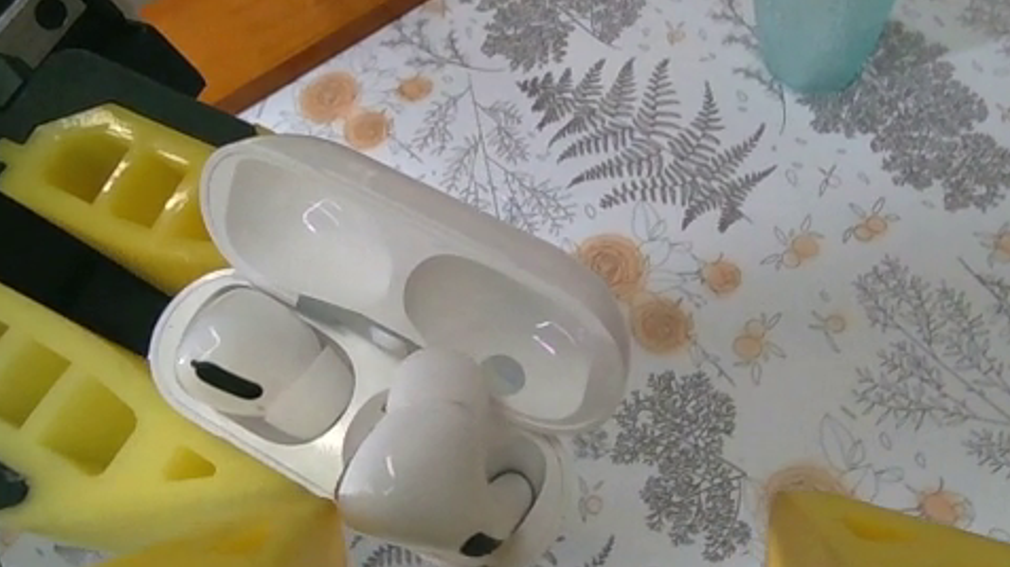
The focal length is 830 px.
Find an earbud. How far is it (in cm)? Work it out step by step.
Position in the image: (428, 485)
Opposite edges: (406, 545), (489, 393)
Span in the image = √((489 − 406)² + (545 − 393)²) = 173 px
Actual span ≈ 1.9 cm
Distance from the camera = focal length × actual span ÷ span in the image = 830 × 1.9 ÷ 173 = 9.1 cm
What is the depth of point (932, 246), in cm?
40.1
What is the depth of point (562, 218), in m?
0.445
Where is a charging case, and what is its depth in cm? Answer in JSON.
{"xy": [386, 263], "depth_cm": 10.3}
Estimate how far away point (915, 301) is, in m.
0.389
